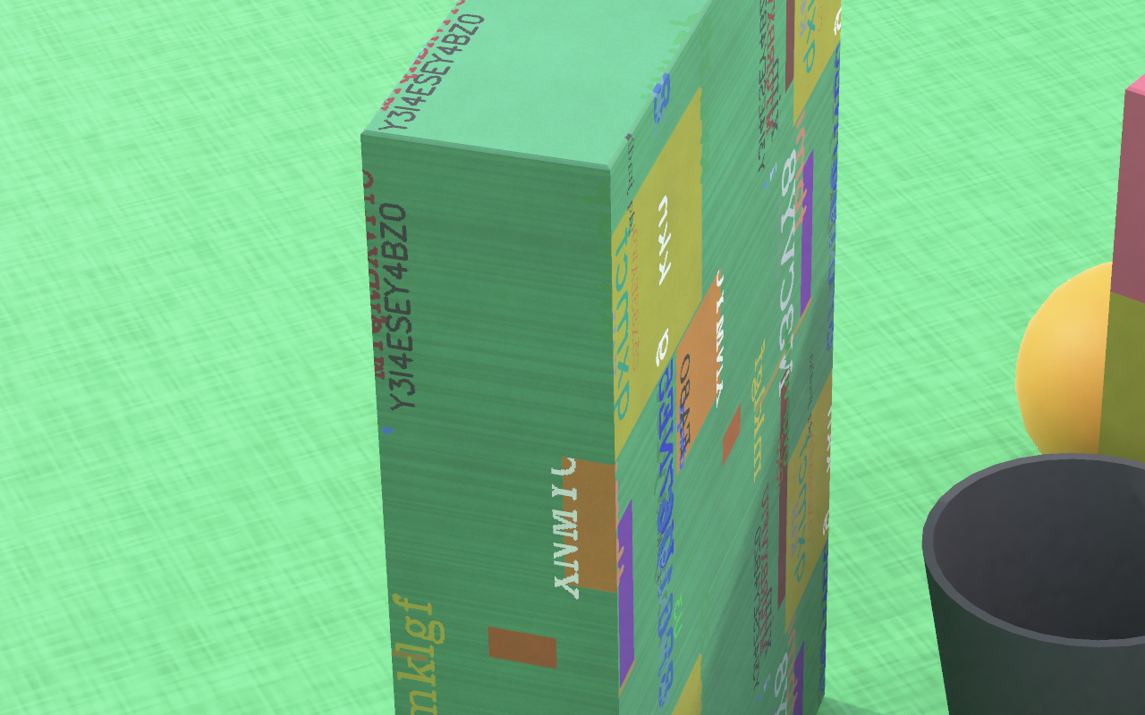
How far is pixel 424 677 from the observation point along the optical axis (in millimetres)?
831

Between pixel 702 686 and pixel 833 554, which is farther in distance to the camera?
pixel 833 554

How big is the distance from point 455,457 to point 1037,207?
0.53m

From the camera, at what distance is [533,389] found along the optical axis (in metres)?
0.78

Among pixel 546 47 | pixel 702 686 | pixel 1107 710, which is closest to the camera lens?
pixel 546 47

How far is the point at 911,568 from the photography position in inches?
43.56

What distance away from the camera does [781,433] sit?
3.086 ft

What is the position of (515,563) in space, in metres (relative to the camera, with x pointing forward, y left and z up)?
(0.804, 0.013, -0.046)

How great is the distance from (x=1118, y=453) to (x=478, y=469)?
0.977 ft

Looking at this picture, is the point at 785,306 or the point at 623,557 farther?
the point at 785,306

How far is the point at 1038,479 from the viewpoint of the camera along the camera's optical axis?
3.330 feet

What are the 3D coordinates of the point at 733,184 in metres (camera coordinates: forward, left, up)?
(0.847, -0.038, 0.040)

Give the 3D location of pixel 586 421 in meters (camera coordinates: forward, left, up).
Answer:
(0.776, -0.003, -0.014)

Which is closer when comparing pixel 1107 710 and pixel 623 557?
pixel 623 557

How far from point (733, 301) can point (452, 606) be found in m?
0.11

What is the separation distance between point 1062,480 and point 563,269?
0.980 feet

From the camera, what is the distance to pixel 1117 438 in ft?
3.38

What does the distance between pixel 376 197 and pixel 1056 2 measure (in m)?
0.69

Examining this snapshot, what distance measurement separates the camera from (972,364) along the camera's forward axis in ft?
3.93

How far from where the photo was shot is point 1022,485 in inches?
39.93

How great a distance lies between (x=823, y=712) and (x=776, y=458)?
0.14 metres

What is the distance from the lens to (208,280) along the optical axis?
1.25 metres

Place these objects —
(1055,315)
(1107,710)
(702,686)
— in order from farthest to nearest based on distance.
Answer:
(1055,315)
(1107,710)
(702,686)
